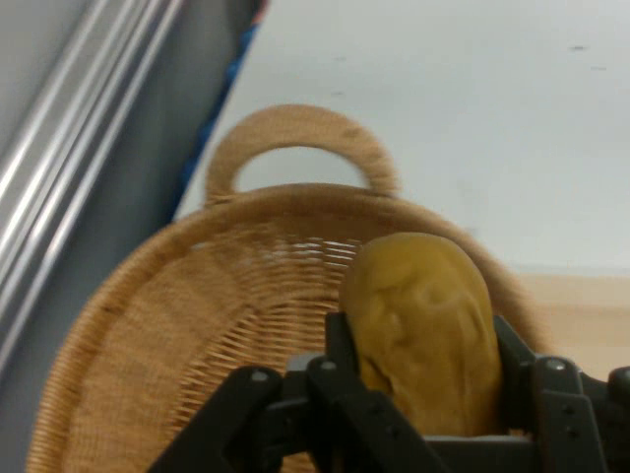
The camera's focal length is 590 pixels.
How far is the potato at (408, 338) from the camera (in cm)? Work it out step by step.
True span ≈ 3.7 cm
Edges: (355, 346), (493, 326)
Apparent span = √((493 - 355)² + (346 - 326)²) = 139 px
Depth = focal length × true span / apparent span = 590 × 3.7 / 139 = 15.7 cm
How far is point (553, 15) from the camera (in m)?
0.474
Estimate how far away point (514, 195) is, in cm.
40.6
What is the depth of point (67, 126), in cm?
53.9
